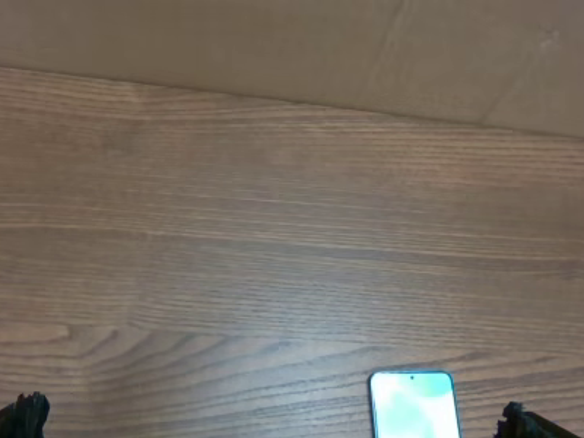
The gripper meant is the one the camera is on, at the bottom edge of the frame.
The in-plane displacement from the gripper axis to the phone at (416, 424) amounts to 11.6 centimeters to the right and 22.7 centimeters down.
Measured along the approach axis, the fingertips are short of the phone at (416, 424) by 23.1 centimeters.
